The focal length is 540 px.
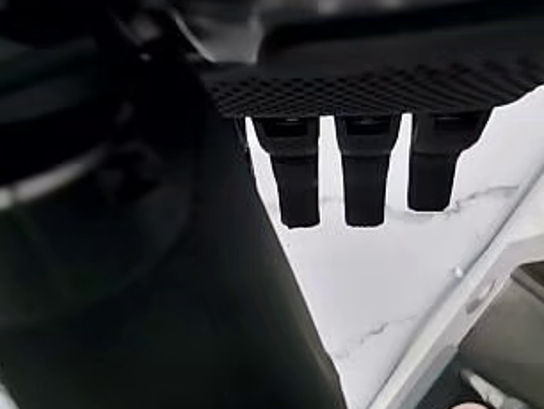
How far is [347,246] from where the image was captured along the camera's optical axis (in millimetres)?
479

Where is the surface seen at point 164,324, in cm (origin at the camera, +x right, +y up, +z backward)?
(-1.1, -1.2, -5.4)

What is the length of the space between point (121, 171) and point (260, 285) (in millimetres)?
19

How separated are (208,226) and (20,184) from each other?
0.017 m

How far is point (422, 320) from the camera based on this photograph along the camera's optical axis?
1.500ft

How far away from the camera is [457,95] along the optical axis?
0.239 feet

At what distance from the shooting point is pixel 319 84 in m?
0.067

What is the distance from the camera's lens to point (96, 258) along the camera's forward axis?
51 mm

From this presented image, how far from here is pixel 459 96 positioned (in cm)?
7.4

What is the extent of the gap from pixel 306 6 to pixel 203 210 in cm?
2.2

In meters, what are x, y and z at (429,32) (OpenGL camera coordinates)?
(0.015, 0.017, -0.053)

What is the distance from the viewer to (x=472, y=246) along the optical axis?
459 millimetres

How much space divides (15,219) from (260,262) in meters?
0.023

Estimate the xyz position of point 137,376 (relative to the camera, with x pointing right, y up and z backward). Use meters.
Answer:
(-0.014, -0.018, -0.055)

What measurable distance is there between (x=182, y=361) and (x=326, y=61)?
0.116 feet

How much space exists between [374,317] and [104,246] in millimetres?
439

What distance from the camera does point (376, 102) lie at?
7.4cm

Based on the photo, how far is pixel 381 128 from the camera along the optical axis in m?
0.129
